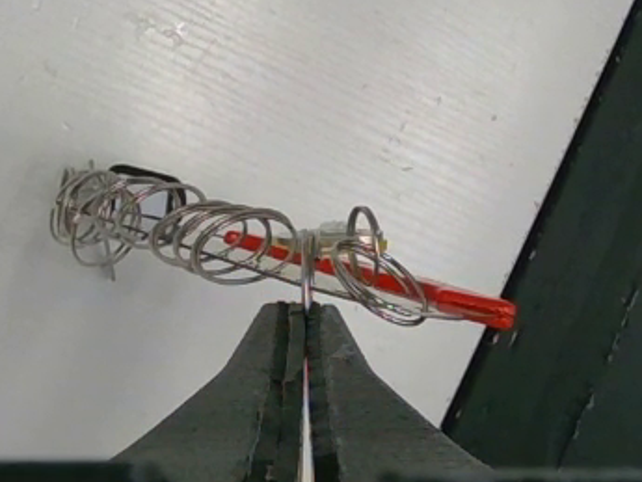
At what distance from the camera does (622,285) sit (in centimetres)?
41.2

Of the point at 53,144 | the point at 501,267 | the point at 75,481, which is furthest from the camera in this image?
the point at 501,267

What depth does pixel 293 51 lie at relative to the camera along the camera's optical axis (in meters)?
0.354

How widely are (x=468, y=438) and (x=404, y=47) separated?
0.190 meters

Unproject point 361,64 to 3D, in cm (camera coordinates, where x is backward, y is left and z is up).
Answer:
(-36.3, -1.8, 8.0)

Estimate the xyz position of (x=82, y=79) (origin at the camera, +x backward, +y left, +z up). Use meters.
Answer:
(-0.333, 0.099, 0.067)

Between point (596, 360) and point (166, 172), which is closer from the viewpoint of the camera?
point (166, 172)

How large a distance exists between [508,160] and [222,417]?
318 millimetres

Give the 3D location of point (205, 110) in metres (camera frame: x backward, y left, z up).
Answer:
(-0.347, 0.050, 0.056)

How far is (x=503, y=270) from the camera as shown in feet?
1.284

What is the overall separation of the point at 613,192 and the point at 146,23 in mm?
240

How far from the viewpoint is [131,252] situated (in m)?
0.345

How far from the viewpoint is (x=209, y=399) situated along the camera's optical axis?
3.84 inches

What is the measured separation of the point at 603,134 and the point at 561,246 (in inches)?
2.34

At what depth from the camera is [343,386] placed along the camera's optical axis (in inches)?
3.98

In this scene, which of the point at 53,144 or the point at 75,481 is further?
the point at 53,144

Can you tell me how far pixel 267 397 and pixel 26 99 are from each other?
268mm

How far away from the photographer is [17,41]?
1.066 feet

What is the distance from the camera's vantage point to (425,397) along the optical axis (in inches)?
15.25

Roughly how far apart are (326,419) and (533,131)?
0.322 meters

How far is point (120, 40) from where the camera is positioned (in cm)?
33.5

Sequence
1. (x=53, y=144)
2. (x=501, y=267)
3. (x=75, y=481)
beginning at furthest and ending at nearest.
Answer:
(x=501, y=267) > (x=53, y=144) > (x=75, y=481)

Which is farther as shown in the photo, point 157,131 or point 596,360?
point 596,360
